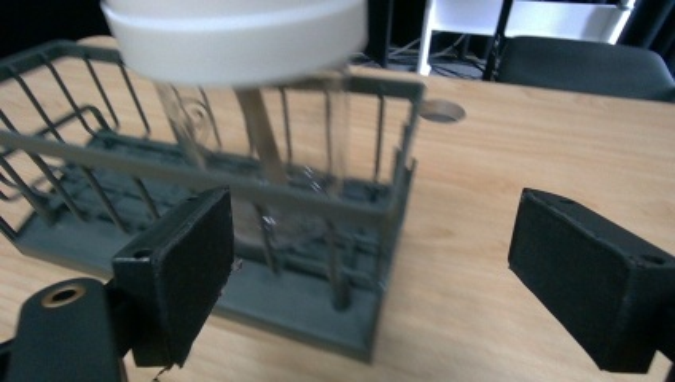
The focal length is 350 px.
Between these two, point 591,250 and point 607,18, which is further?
point 607,18

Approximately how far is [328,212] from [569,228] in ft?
0.21

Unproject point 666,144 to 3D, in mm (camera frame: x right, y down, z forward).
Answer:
(287, -41, 300)

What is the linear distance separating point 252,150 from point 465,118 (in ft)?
0.92

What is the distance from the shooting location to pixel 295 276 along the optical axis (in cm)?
18.4

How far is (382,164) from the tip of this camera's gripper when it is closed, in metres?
0.18

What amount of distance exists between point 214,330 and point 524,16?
1714 mm

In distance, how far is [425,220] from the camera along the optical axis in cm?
23.9

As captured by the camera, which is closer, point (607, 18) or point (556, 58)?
point (556, 58)

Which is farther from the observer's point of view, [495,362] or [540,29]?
[540,29]

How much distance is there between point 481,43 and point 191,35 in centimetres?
226.5

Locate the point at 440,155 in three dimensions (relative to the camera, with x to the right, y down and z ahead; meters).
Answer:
(0.088, -0.030, 0.295)

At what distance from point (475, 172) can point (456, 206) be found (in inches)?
1.76

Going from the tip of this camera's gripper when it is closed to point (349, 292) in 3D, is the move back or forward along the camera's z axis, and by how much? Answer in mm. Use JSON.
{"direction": "forward", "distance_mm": 58}

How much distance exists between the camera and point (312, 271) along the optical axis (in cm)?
18.3

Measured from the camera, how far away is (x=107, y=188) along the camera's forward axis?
226mm

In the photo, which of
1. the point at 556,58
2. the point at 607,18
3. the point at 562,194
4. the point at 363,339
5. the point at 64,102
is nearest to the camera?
the point at 363,339

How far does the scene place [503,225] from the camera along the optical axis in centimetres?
23.4

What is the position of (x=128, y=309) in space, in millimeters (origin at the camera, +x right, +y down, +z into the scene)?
(-37, 21, 61)

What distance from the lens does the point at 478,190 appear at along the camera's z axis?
0.856ft

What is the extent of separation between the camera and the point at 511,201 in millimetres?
252

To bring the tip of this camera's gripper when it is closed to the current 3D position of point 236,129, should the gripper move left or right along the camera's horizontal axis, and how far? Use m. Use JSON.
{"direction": "left", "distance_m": 0.041}

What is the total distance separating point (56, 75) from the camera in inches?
8.43

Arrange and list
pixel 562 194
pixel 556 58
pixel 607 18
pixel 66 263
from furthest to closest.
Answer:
pixel 607 18, pixel 556 58, pixel 562 194, pixel 66 263

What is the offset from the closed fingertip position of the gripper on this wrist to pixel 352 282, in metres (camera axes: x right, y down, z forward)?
(-0.001, 0.041, 0.066)

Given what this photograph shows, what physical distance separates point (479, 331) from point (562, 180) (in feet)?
0.51

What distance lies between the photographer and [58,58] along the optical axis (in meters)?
0.21
